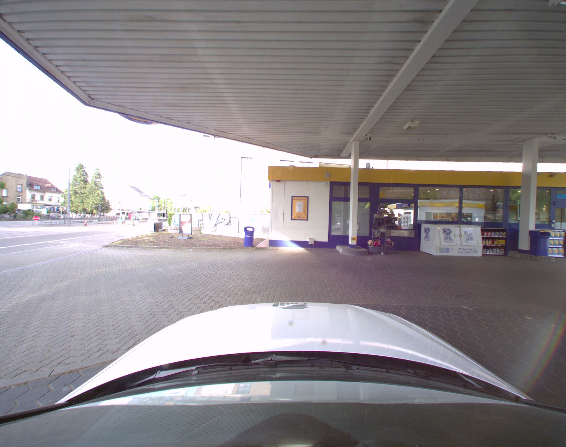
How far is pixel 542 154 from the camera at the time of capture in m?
9.93

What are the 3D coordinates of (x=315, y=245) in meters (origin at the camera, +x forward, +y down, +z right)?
(9.34, 1.00, 1.27)

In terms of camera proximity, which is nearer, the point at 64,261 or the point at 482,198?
the point at 64,261

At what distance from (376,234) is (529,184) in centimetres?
615

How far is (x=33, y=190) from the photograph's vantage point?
63.5 metres

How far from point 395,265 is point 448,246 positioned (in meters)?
3.40

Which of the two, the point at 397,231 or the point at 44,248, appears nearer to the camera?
the point at 397,231

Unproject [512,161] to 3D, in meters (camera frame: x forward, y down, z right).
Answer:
(10.47, -2.95, 11.17)

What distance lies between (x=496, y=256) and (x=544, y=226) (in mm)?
3231

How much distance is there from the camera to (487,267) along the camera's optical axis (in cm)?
654

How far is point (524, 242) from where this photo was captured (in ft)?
27.2

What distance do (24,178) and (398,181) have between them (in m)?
96.5

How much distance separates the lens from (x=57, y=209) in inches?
2404

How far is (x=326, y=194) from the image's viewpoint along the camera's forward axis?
367 inches

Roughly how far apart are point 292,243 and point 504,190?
9.40 metres

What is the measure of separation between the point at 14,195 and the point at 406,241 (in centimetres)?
9550

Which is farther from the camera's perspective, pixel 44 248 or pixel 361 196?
pixel 44 248

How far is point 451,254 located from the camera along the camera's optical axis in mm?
8234

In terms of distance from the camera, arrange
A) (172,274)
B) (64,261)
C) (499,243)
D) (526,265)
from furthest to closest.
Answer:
(499,243) → (64,261) → (526,265) → (172,274)

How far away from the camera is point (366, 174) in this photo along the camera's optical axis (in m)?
9.14

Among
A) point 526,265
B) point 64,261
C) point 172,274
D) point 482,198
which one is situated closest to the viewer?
point 172,274

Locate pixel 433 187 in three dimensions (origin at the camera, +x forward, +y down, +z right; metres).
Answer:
(9.90, -1.59, 6.84)

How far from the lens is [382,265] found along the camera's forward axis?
21.7 ft
